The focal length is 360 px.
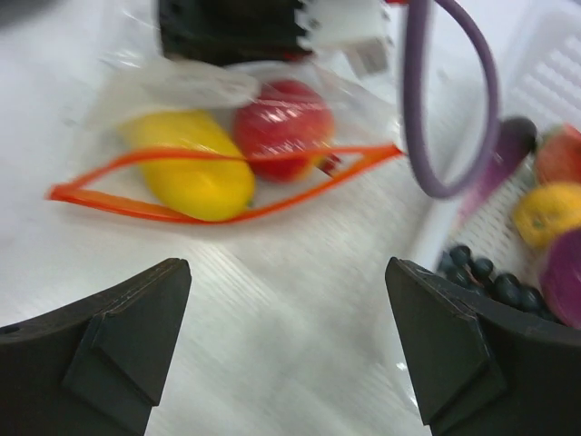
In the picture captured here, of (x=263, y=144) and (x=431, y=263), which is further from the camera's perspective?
(x=431, y=263)

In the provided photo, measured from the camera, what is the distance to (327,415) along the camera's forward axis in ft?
0.833

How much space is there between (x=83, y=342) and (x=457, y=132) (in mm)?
372

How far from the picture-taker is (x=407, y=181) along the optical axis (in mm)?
326

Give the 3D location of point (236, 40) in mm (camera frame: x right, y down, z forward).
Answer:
(-31, -105, 212)

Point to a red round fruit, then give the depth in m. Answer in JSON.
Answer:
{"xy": [283, 123], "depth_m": 0.244}

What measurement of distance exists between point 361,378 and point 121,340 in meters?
0.219

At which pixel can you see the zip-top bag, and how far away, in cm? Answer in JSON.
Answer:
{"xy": [173, 86], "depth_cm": 22.3}

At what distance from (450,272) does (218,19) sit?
9.60 inches

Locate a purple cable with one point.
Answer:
[414, 118]

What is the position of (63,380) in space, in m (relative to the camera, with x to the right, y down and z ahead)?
(-0.044, 0.032, 0.069)

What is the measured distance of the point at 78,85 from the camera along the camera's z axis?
281 millimetres

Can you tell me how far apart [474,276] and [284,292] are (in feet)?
0.498

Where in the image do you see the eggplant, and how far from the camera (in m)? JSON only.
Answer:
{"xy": [505, 147], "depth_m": 0.312}

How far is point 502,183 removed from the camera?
1.003 ft

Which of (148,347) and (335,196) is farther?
(335,196)

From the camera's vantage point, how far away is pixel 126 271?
0.823 ft

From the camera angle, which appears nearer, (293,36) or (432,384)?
(432,384)

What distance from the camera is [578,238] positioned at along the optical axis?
24.6 centimetres

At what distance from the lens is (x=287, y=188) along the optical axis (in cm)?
29.7

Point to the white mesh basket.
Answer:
(556,82)

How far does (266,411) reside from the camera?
24.6 centimetres
